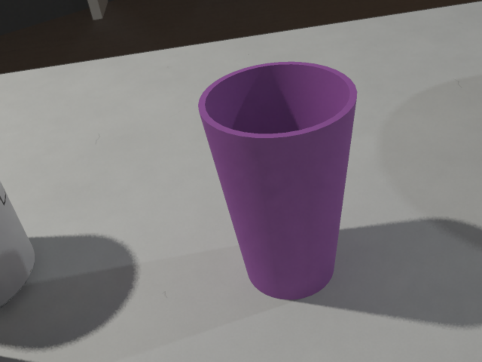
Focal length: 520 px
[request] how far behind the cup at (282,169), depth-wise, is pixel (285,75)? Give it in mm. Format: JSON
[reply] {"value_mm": 43}
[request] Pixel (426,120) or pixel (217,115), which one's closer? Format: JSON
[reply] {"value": "pixel (217,115)"}
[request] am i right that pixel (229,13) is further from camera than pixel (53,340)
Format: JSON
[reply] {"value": true}
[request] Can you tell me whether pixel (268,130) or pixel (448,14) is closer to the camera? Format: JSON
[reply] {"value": "pixel (268,130)"}
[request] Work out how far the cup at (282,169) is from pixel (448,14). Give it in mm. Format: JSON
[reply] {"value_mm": 430}
